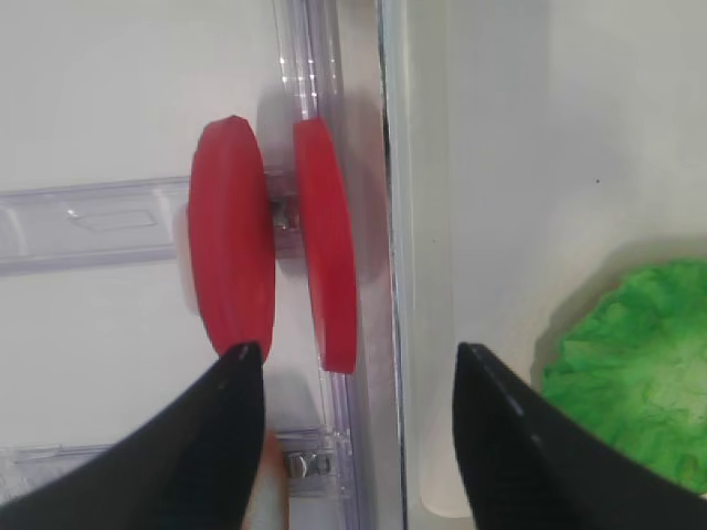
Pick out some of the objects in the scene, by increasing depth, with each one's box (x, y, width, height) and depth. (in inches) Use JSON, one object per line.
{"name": "red plastic object", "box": [295, 119, 63, 254], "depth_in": 5.5}
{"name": "red plastic object", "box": [188, 117, 87, 243], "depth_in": 5.8}
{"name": "clear plastic organizer tray", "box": [0, 0, 367, 529], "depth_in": 8.2}
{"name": "green crumpled object", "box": [542, 259, 165, 235], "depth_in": 8.9}

